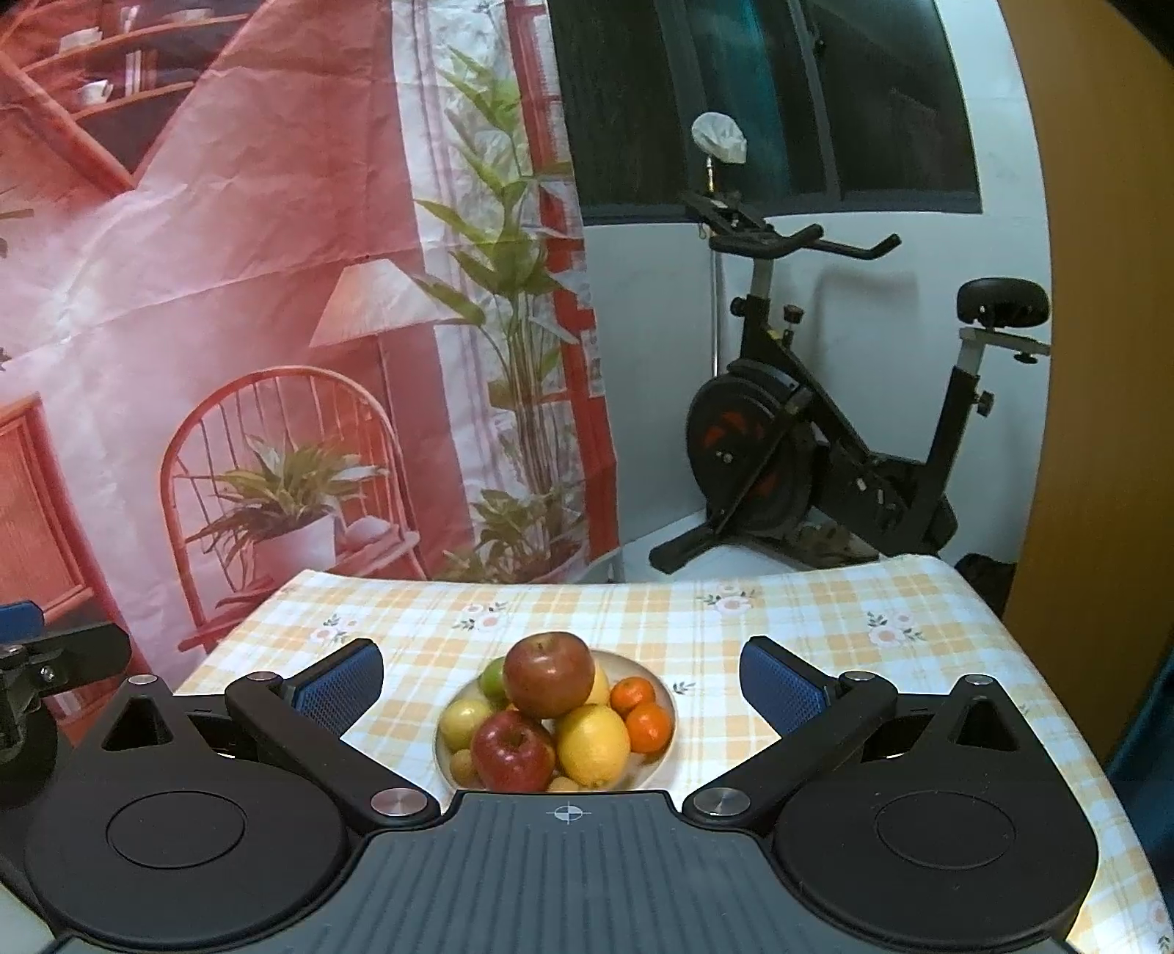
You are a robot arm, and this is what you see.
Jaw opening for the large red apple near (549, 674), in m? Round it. 0.06m
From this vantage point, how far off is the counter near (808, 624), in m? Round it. 0.50m
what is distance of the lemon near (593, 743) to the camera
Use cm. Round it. 35cm
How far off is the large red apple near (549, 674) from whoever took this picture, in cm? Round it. 36cm
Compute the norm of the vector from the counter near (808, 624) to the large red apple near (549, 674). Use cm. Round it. 29cm
